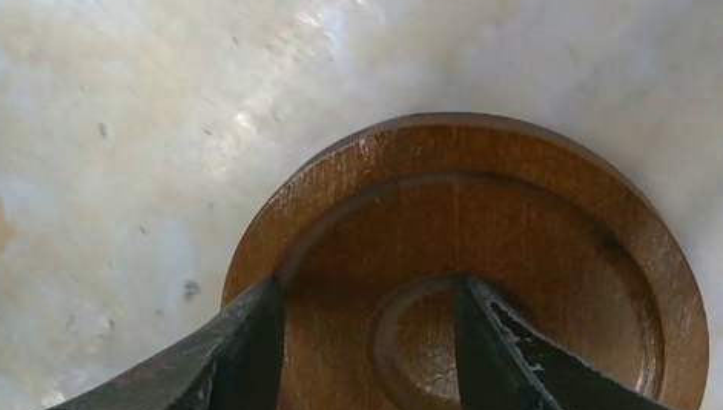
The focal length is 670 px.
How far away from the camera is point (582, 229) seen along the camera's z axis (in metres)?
0.138

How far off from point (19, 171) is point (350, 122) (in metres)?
0.085

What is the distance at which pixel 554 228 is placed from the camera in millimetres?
139

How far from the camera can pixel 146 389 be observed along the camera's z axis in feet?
0.281

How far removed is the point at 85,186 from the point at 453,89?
92 millimetres

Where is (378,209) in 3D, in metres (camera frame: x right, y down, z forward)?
(0.004, 0.001, 0.143)

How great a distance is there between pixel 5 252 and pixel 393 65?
0.113 metres

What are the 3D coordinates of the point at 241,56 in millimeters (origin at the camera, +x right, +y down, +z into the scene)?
(-26, -33, 146)

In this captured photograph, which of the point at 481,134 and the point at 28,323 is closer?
the point at 481,134

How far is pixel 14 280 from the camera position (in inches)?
6.99

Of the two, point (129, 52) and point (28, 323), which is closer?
point (129, 52)

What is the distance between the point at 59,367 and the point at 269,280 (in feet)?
0.269

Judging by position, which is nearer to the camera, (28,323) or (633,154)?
(633,154)

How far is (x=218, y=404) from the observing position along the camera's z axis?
0.087 meters

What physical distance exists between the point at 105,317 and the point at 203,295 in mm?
29

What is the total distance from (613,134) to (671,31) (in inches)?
0.90

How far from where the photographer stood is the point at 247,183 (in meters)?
0.156

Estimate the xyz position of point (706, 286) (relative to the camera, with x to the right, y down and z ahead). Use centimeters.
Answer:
(7.6, 1.8, 14.3)

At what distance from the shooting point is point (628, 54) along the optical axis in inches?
5.16

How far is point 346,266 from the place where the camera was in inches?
5.82

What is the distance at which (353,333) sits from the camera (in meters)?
0.154
